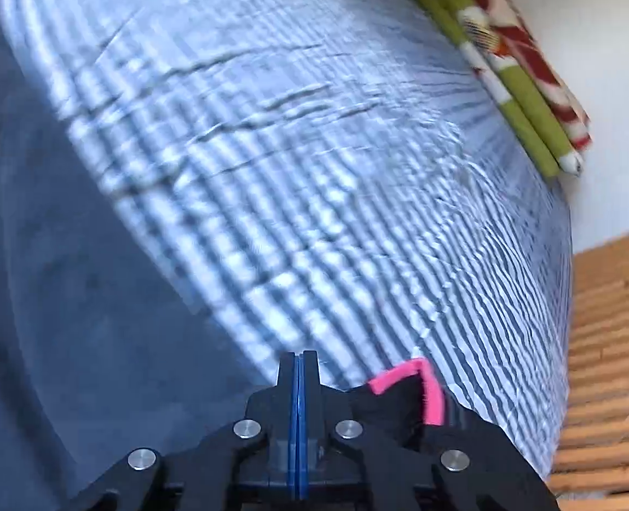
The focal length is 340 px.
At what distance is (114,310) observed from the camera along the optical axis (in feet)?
0.500

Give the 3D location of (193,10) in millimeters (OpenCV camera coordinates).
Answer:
(-118, -252, 264)

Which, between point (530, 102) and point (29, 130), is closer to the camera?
point (29, 130)

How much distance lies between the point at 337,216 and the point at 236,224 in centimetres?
8.8

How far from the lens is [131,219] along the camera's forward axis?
0.174 meters

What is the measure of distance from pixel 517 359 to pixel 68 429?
49.4 centimetres

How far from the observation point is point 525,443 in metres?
0.358

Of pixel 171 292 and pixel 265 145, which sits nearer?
pixel 171 292

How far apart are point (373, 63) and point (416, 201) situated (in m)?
0.234

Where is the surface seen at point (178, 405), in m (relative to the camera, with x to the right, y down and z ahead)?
(-0.070, 0.077, 0.154)

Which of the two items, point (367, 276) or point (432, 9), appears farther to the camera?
point (432, 9)

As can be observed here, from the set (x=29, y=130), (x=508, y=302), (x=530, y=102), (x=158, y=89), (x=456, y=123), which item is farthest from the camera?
(x=530, y=102)

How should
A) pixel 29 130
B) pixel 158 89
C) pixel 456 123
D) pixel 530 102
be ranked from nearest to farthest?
pixel 29 130 → pixel 158 89 → pixel 456 123 → pixel 530 102

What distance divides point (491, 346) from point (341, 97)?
33.5 cm

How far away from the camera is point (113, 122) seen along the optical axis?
18.3 centimetres

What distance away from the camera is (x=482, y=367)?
333 millimetres

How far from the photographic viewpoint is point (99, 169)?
0.169 m

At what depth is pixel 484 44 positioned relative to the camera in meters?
0.878

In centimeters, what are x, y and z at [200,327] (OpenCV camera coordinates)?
(-6.3, 3.9, 17.8)

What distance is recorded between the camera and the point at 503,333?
390mm

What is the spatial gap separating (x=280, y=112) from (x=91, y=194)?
0.565 feet

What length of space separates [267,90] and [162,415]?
0.871 feet

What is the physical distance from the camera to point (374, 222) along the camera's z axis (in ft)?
0.965
